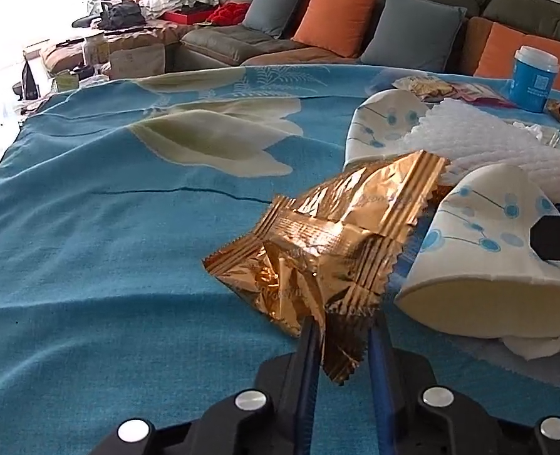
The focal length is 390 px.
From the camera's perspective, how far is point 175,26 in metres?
2.188

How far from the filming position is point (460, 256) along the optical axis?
0.450 ft

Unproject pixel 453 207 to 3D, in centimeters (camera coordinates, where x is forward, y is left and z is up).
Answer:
(15.9, -7.7, 0.9)

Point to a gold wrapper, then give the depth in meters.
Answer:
(332,242), 0.118 meters

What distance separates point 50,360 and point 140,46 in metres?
2.339

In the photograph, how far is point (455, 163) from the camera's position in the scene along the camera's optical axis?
0.638 ft

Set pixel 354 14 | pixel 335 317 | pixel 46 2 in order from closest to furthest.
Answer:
pixel 335 317
pixel 354 14
pixel 46 2

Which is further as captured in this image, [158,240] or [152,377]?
[158,240]

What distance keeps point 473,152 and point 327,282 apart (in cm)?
13.6

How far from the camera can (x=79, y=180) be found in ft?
0.788

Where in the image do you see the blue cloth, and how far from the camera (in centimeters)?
(88, 261), 18.3 centimeters

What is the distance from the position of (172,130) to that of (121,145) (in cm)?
4.0

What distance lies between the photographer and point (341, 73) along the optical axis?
40.0 cm

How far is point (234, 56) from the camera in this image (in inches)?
67.66

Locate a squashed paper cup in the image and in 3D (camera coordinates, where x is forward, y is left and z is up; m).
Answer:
(488,255), at (0.133, -0.080, -0.011)

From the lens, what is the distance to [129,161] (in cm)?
25.6

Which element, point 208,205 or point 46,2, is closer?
point 208,205

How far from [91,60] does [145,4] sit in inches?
58.11

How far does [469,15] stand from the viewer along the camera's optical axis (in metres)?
1.340

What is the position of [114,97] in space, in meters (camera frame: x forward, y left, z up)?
(0.360, 0.176, 0.132)
